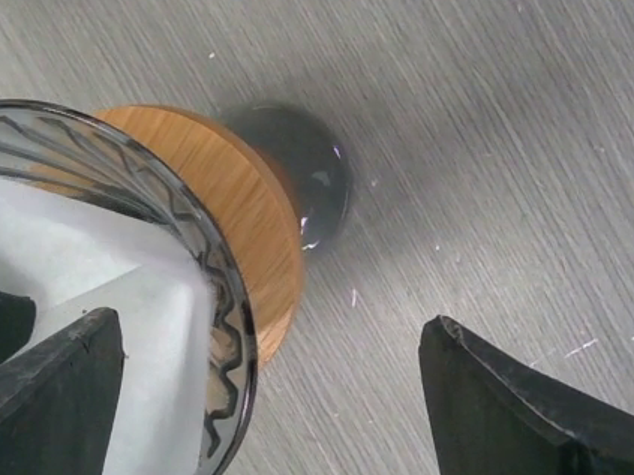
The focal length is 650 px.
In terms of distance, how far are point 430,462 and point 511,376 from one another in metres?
0.276

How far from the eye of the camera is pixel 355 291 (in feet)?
1.127

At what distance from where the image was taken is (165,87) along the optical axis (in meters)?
0.338

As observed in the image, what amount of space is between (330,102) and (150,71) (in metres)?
0.098

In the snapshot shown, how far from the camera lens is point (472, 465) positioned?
0.111 metres

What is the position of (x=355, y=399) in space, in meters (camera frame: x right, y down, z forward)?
(0.021, 0.089, 0.358)

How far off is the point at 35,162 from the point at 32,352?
56 millimetres

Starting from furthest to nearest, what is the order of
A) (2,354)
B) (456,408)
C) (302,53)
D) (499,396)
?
(302,53) → (2,354) → (456,408) → (499,396)

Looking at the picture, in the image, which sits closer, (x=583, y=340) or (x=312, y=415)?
(x=583, y=340)

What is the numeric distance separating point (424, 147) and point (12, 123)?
212mm

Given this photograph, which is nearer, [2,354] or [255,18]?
[2,354]

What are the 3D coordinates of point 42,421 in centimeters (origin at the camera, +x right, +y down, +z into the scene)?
(-4.3, 2.9, 9.8)

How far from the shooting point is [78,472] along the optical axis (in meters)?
0.115

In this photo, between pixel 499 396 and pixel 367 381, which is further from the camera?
pixel 367 381

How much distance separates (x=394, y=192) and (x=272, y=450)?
16.9cm

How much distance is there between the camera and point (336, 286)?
34.5 cm

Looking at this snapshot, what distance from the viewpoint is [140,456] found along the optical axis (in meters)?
0.149

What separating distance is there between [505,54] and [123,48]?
0.192 metres

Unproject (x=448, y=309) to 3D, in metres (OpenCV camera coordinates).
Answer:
(0.067, 0.037, 0.335)

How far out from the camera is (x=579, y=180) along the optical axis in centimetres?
30.7

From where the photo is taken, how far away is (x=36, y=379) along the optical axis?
0.099 meters

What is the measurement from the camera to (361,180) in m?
0.328

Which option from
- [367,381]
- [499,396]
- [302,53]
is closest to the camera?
[499,396]
